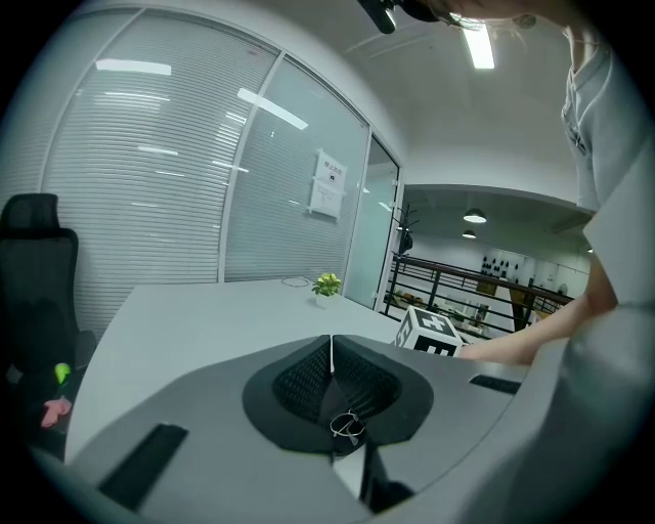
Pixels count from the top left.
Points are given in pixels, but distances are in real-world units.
direct distance the point at (321,154)–the point at (201,323)	1211 millimetres.
direct distance the point at (195,341)–the point at (324,171)	1204 millimetres.
direct distance the point at (436,158)–the point at (291,272)	2469 millimetres.
depth at the point at (291,272)	1064 millimetres.
